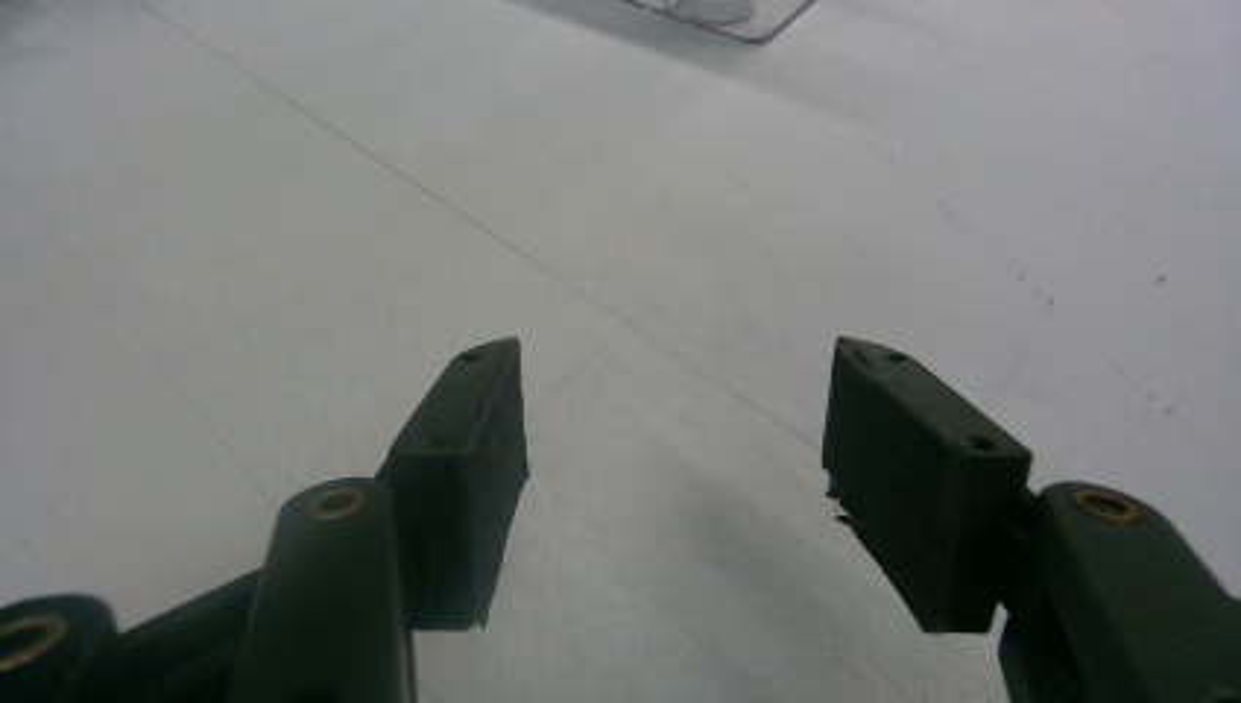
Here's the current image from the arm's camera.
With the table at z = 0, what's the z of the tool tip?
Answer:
4.6 centimeters
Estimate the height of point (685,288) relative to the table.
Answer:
0.0 centimeters
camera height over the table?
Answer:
14.5 centimeters
